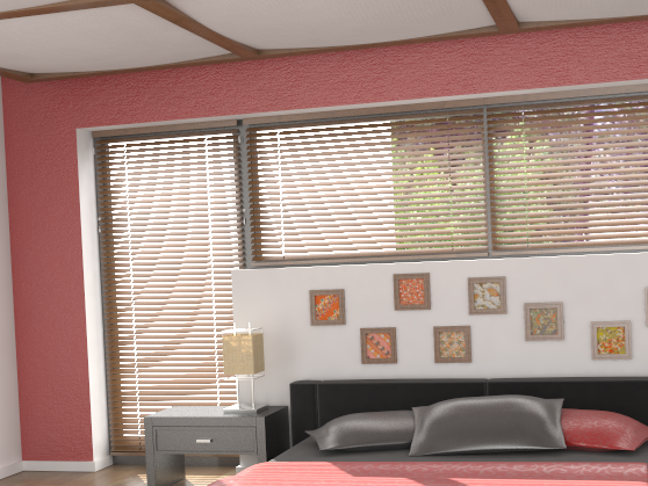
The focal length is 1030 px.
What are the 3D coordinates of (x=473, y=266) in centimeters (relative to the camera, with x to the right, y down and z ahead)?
(80, 13, 553)

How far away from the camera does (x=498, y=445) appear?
4.64 meters

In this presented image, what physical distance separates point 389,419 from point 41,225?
8.72ft

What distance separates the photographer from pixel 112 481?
19.5 ft

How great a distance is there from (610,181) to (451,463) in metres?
2.12

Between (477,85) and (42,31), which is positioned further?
(477,85)

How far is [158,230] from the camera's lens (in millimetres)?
6337

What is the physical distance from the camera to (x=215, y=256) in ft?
20.4

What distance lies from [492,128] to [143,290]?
2.34m

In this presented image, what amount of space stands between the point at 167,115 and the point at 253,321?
4.39 feet

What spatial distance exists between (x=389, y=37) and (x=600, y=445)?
2.27m

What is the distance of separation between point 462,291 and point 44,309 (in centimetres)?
261

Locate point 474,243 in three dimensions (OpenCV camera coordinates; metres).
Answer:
(0.85, 0.00, 5.81)

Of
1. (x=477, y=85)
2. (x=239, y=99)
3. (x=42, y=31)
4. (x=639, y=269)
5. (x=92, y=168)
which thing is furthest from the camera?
(x=92, y=168)

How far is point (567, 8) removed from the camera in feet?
15.8

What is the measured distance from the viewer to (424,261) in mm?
5916

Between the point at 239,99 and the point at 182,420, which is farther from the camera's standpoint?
the point at 239,99

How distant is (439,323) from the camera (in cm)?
558

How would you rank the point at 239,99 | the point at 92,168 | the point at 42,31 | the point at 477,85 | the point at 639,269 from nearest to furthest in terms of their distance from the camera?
the point at 42,31 < the point at 639,269 < the point at 477,85 < the point at 239,99 < the point at 92,168

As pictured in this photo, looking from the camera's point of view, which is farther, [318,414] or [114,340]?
[114,340]

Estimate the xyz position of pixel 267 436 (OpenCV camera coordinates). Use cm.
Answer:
(-30, 103, 542)

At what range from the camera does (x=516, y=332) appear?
5463 mm

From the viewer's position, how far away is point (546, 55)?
5.53m
